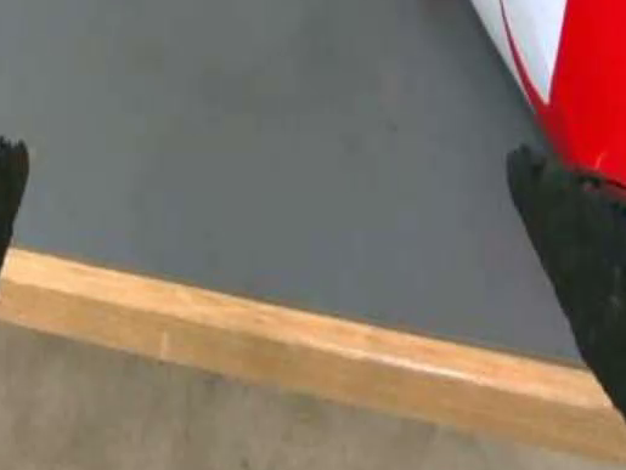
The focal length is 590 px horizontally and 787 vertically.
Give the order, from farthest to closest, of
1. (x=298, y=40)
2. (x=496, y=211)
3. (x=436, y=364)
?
1. (x=298, y=40)
2. (x=496, y=211)
3. (x=436, y=364)

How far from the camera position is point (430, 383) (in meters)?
0.225

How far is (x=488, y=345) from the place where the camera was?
0.758ft

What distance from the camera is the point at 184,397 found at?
110.8 centimetres

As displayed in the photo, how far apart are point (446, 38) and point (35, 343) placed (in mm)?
1005

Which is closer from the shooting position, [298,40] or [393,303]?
[393,303]

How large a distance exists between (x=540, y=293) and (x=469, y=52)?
0.135m

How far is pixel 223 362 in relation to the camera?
0.741 ft

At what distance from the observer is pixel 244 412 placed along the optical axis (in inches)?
44.04

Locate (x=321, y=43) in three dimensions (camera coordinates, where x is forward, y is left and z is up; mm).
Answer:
(336, -3, 82)

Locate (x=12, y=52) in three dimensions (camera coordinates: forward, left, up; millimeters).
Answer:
(299, 164, 74)

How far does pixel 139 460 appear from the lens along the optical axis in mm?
1023

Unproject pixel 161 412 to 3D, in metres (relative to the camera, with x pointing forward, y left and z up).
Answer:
(1.083, 0.283, -0.244)

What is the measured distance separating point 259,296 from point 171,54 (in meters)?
0.137

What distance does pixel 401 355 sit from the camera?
0.738 feet

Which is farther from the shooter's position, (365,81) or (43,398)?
(43,398)

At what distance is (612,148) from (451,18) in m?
0.147

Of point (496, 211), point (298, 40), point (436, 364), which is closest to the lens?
point (436, 364)

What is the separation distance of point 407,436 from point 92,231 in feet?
3.234

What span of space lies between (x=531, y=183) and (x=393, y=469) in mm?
1036

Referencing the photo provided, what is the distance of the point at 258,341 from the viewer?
0.222m

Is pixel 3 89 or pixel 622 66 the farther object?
pixel 3 89

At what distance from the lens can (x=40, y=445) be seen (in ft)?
3.279
